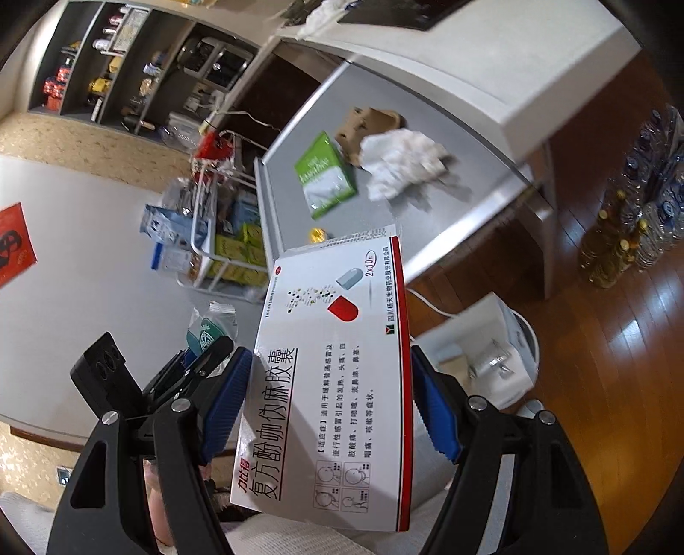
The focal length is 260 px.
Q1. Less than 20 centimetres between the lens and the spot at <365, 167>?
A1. No

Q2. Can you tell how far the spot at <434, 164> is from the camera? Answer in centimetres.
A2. Around 24.8 centimetres

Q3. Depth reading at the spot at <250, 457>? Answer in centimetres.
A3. Around 8.6 centimetres

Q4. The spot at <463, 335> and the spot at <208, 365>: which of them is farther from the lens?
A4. The spot at <463, 335>

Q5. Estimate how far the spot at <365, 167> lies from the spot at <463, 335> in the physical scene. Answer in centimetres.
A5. Around 31.4 centimetres

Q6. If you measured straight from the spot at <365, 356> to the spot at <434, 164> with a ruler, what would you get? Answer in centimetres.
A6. Around 24.2 centimetres

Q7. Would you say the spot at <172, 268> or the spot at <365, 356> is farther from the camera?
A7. The spot at <172, 268>

